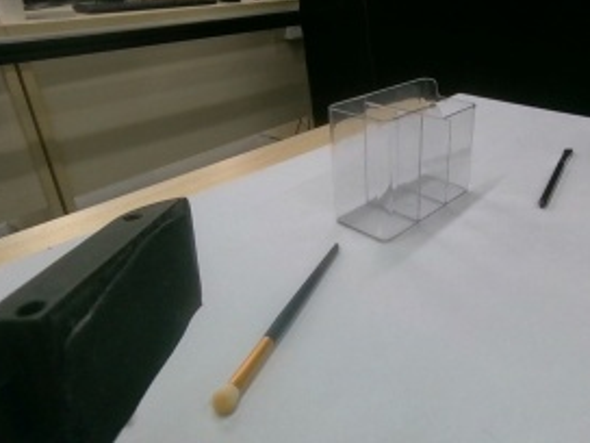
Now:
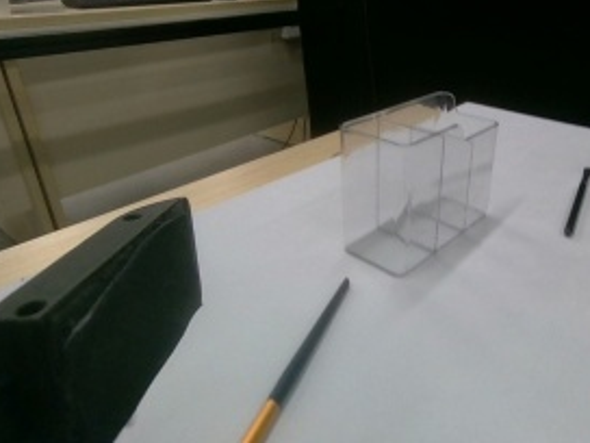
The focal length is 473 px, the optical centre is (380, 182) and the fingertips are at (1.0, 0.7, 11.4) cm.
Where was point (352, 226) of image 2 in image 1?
[343, 200]
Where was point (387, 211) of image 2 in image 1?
[375, 186]
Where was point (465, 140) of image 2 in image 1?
[443, 118]
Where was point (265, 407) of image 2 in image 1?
[261, 342]
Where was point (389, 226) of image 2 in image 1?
[376, 201]
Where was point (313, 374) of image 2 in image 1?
[304, 319]
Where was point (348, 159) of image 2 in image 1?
[336, 136]
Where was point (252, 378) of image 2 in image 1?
[245, 337]
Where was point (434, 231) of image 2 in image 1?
[418, 203]
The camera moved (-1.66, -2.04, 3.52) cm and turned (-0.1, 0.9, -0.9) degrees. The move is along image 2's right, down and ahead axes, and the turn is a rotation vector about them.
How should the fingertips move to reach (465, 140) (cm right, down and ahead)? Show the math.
In image 1: (443, 118)
Lens distortion: small
Corrected for the turn = (443, 118) rotated by (0.1, -0.9, 0.9) degrees = (436, 118)
Shift in x = 436 - 465 = -29 px
Pixels from centre = 436 - 380 = 56 px
Depth = (focal length * move right - pixels from centre * move ahead) / shift = (473 * (-1.66) - 56 * 3.52) / (-29) = (-785.18 - 197.12) / (-29) = -982.3 / (-29) = 33.9 cm
Right of the camera = (x - centre x) * depth / focal length = (465 - 380) * 33.9 / 473 = 6.1 cm
Down from the camera = (y - centre y) * depth / focal length = (140 - 182) * 33.9 / 473 = -3.0 cm
From the fingertips = (right, down, depth) - fingertips = (6.1, -3.0, 33.9) - (1.0, 0.7, 11.4) = (5.1, -3.7, 22.5) cm
Between the fingers? no
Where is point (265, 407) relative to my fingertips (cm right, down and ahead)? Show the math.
In image 1: (261, 342)
Lens distortion: small
Corrected for the turn = (261, 342) rotated by (0.1, -0.9, 0.9) degrees = (251, 340)
Shift in y = 340 - 407 = -67 px
Pixels from centre = 340 - 182 = 158 px
Depth = (focal length * move down - pixels from centre * move ahead) / shift = (473 * (-2.04) - 158 * 3.52) / (-67) = (-964.92 - 556.16) / (-67) = -1521.08 / (-67) = 22.7 cm
Right of the camera = (x - centre x) * depth / focal length = (265 - 380) * 22.7 / 473 = -5.5 cm
Down from the camera = (y - centre y) * depth / focal length = (407 - 182) * 22.7 / 473 = 10.8 cm
From the fingertips = (right, down, depth) - fingertips = (-5.5, 10.8, 22.7) - (1.0, 0.7, 11.4) = (-6.5, 10.1, 11.3) cm
Between the fingers? no
